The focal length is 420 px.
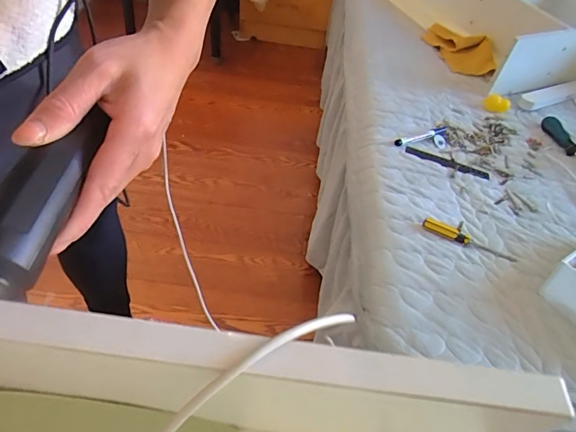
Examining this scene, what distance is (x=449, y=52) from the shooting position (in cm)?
109.5

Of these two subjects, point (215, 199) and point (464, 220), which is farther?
point (215, 199)

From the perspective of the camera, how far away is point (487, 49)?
1058mm

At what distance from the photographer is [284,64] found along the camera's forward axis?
168.0 cm

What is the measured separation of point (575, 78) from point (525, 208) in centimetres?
69.2

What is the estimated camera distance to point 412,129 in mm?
839

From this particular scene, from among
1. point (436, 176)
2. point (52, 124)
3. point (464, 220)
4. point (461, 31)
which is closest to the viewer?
point (52, 124)

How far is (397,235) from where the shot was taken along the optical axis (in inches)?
24.44

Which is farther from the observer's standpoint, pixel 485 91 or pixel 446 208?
pixel 485 91

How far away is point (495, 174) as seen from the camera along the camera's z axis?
773mm

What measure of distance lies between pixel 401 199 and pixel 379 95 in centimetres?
32.7

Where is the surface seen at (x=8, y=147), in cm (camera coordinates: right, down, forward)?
(-28.8, -7.1, 43.0)

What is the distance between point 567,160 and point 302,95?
0.947 meters

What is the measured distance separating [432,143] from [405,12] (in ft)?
2.202

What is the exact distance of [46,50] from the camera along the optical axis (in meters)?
0.428

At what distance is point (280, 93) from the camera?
163.0 cm

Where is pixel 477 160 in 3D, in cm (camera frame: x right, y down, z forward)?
(36.6, -10.7, 80.4)

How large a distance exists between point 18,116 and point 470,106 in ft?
2.872

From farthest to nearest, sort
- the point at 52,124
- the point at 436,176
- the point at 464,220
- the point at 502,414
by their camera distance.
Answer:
the point at 436,176
the point at 464,220
the point at 52,124
the point at 502,414

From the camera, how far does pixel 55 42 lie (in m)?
0.436

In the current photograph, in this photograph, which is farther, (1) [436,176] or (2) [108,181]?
(1) [436,176]

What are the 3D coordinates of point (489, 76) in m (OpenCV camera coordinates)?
(0.484, -0.336, 1.002)

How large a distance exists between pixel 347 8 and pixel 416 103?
0.540 m
